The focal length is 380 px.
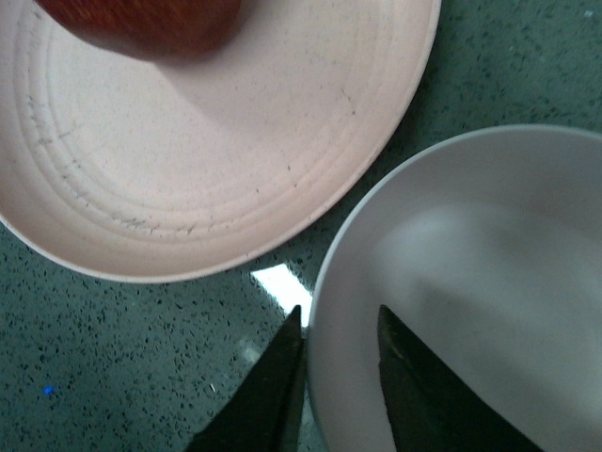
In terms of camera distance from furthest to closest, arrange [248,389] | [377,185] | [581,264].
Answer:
[581,264]
[377,185]
[248,389]

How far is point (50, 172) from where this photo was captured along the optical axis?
0.593 feet

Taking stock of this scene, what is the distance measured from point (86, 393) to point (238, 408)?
0.507ft

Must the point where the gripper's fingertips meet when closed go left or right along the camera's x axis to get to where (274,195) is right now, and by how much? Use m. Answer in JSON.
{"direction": "left", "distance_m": 0.019}

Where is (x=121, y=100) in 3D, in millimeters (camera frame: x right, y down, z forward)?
(-88, -64, 181)

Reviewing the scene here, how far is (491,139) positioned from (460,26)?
0.264 feet

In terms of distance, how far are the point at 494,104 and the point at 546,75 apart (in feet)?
0.07

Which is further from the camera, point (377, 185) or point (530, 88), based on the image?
point (530, 88)

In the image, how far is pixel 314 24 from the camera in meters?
0.16

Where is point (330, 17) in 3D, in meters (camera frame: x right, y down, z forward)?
(0.013, -0.093, 0.163)

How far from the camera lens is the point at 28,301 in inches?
7.66

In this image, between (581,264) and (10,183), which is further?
(10,183)

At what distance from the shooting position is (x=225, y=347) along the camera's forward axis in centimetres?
16.3

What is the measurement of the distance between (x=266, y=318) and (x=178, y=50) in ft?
0.38

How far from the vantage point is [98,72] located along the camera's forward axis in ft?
0.61

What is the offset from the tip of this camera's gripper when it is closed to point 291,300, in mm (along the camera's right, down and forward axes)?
(-12, 7, 58)

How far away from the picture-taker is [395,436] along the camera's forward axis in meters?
0.09

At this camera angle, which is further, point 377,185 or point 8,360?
point 8,360

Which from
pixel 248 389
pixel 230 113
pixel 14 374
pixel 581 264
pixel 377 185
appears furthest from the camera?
pixel 14 374

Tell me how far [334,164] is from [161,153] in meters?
0.08

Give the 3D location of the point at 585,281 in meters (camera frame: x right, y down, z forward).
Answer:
(0.097, 0.017, 0.127)

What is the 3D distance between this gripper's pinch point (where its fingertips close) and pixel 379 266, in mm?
45

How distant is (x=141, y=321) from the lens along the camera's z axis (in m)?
0.17

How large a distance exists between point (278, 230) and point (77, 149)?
0.390 feet

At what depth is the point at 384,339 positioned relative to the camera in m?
0.09

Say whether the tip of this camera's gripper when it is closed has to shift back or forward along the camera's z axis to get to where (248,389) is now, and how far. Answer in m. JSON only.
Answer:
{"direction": "back", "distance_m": 0.030}

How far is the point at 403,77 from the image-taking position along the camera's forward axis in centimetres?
13.1
